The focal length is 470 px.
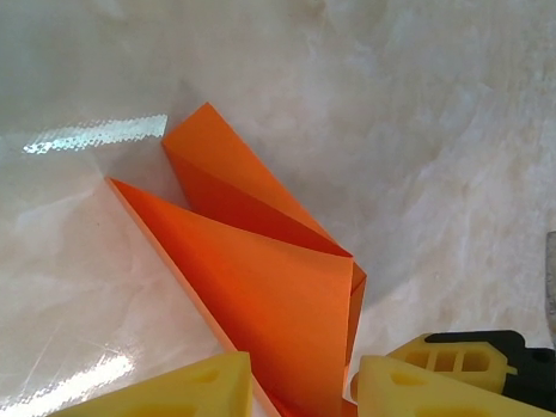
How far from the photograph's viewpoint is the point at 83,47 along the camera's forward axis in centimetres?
12.8

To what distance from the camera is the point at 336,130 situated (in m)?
0.203

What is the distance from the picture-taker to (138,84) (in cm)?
14.0

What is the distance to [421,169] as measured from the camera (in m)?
0.256

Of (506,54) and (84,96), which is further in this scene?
(506,54)

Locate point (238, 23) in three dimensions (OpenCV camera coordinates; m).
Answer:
(-0.013, -0.063, 0.160)

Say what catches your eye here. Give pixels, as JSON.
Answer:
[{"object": "paper plane", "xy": [275, 274]}]

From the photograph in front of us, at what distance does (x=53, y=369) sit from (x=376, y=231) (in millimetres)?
154

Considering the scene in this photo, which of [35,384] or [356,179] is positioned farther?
[356,179]

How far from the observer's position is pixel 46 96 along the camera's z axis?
124 millimetres

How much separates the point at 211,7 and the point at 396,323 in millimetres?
194

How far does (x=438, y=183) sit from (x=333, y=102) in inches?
4.18

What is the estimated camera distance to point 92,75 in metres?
0.131

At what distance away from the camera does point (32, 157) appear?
0.124 meters

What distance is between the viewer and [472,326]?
1.119ft

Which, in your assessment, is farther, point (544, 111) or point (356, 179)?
point (544, 111)

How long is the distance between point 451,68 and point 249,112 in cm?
15.0

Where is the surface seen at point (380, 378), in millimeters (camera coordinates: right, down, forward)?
(17, 29, 78)
